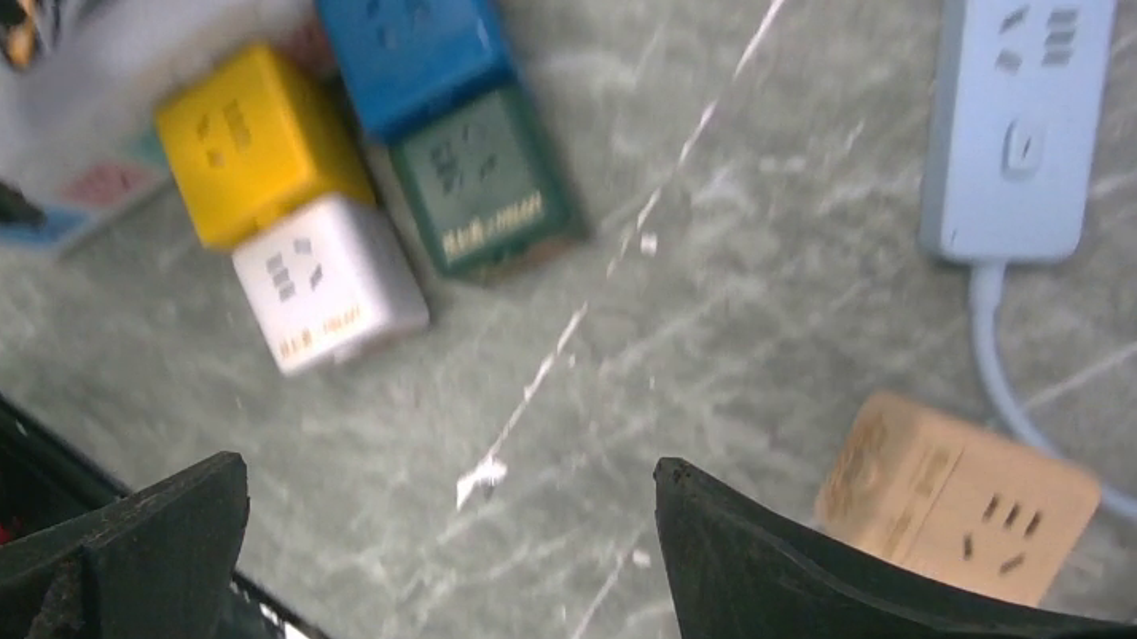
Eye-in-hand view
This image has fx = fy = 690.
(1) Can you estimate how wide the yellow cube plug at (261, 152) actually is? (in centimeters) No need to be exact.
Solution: 7
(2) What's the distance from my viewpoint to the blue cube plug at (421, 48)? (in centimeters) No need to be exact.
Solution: 24
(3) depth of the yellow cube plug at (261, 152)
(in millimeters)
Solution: 265
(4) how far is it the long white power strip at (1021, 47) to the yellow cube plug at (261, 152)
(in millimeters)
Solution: 272
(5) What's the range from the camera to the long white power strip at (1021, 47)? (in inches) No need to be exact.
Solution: 9
